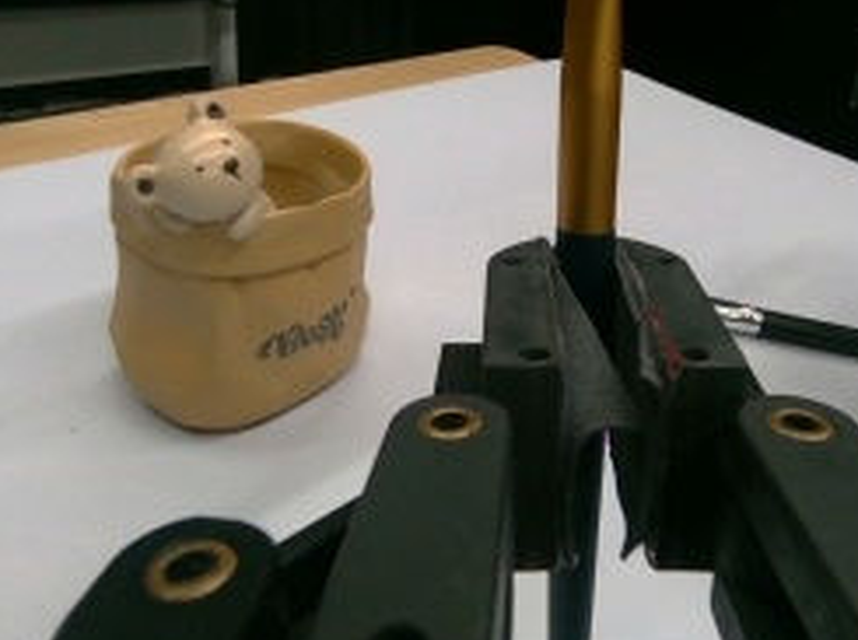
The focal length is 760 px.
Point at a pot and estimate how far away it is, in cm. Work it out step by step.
Pixel: (239, 278)
Opposite edges: (117, 265), (365, 265)
Size in pixels = 365 - 117 = 248 px
Actual size: about 7.5 cm
Distance from the camera = focal length * actual size / size in pixels = 760 * 7.5 / 248 = 23.0 cm
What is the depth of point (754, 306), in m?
0.362
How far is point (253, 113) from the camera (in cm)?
50.4
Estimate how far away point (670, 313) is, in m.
0.075
